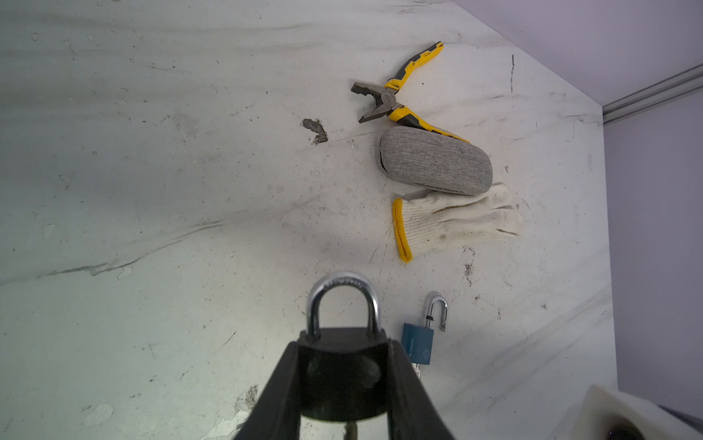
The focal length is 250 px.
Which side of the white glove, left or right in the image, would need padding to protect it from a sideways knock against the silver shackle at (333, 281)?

Left.

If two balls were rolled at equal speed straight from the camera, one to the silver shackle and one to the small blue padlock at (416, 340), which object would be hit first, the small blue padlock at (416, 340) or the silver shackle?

The silver shackle.

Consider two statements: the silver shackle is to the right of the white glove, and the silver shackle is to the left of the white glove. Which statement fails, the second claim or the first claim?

The first claim.

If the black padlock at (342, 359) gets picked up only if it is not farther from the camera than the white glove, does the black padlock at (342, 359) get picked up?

Yes.

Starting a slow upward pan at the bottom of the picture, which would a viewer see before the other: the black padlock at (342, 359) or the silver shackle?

The black padlock.

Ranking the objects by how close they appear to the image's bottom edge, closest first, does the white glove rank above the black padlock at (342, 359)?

No.

